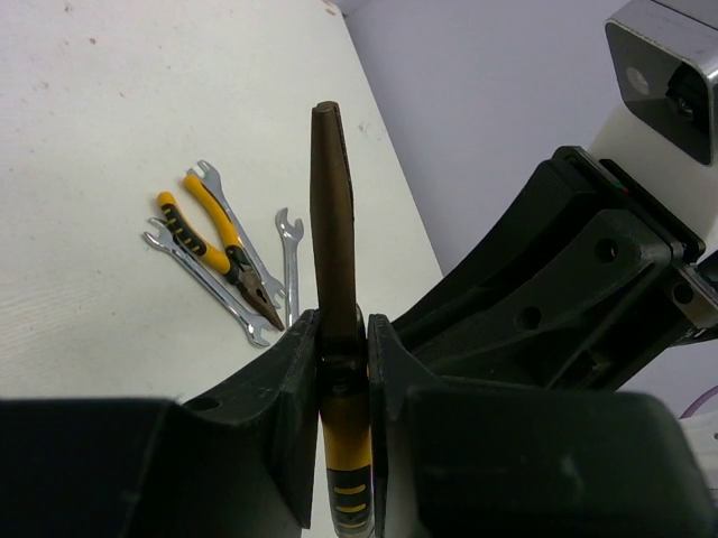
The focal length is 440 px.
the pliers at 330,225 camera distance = 10.9 centimetres
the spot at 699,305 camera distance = 12.5 centimetres
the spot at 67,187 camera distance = 30.4 centimetres
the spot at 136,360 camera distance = 30.6 centimetres
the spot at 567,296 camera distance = 13.7 centimetres
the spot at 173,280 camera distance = 34.9 centimetres
